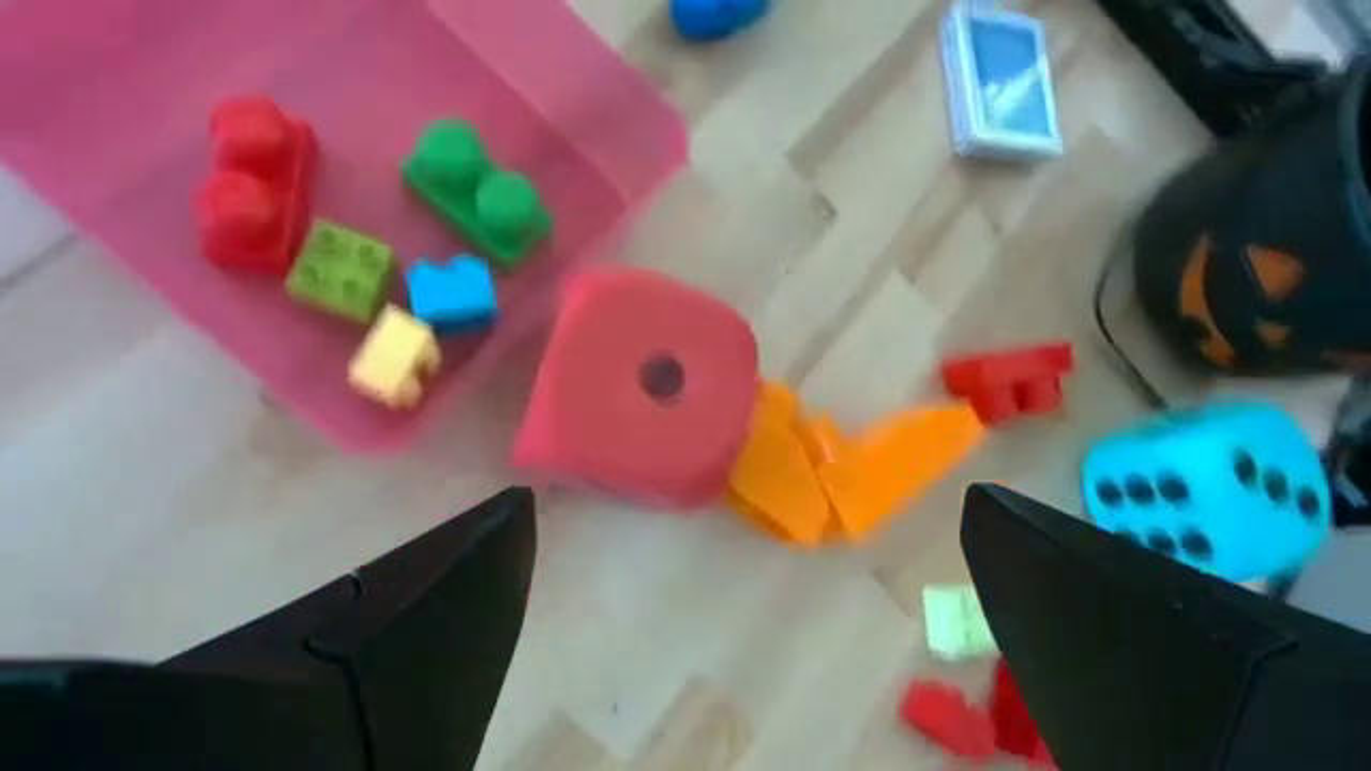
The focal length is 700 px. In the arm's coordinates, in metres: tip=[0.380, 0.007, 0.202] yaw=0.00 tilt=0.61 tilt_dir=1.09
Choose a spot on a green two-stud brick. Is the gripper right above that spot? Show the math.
Green two-stud brick: pixel (339, 277)
Spot straight below the gripper: (566, 519)
Gap right in the picture ≈ -0.097 m
Gap up in the picture ≈ 0.096 m
Picture right, in the arm's axes = (cos(yaw), sin(yaw)) = (cos(0.00), sin(0.00)) = (1.000, 0.000)
Picture up, in the arm's axes = (-sin(yaw), cos(yaw)) = (0.000, 1.000)
Move = gap right × picture right + gap up × picture up = -0.097 × (1.000, 0.000) + 0.096 × (0.000, 1.000) = (-0.097, 0.096) m
Goal = tip + move = (0.380, 0.007) + (-0.097, 0.096) = (0.283, 0.103) m
Distance to move = √((-0.097)² + 0.096²) = 0.136 m
Lined up (within 0.02 m)? 0.136 ≥ 0.02, so no
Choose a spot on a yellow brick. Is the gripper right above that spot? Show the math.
Yellow brick: pixel (397, 356)
Spot straight below the gripper: (566, 519)
Gap right in the picture ≈ -0.072 m
Gap up in the picture ≈ 0.062 m
Picture right, in the arm's axes = (cos(yaw), sin(yaw)) = (cos(0.00), sin(0.00)) = (1.000, 0.000)
Picture up, in the arm's axes = (-sin(yaw), cos(yaw)) = (0.000, 1.000)
Move = gap right × picture right + gap up × picture up = -0.072 × (1.000, 0.000) + 0.062 × (0.000, 1.000) = (-0.072, 0.062) m
Goal = tip + move = (0.380, 0.007) + (-0.072, 0.062) = (0.308, 0.069) m
Distance to move = √((-0.072)² + 0.062²) = 0.095 m
Lined up (within 0.02 m)? 0.095 ≥ 0.02, so no
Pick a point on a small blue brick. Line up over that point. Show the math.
Small blue brick: pixel (455, 285)
Spot straight below the gripper: (566, 519)
Gap right in the picture ≈ -0.052 m
Gap up in the picture ≈ 0.093 m
Picture right, in the arm's axes = (cos(yaw), sin(yaw)) = (cos(0.00), sin(0.00)) = (1.000, 0.000)
Picture up, in the arm's axes = (-sin(yaw), cos(yaw)) = (0.000, 1.000)
Move = gap right × picture right + gap up × picture up = -0.052 × (1.000, 0.000) + 0.093 × (0.000, 1.000) = (-0.052, 0.093) m
Goal = tip + move = (0.380, 0.007) + (-0.052, 0.093) = (0.328, 0.100) m
Distance to move = √((-0.052)² + 0.093²) = 0.107 m
Lined up before moving (within 0.02 m)? 0.107 ≥ 0.02, so no
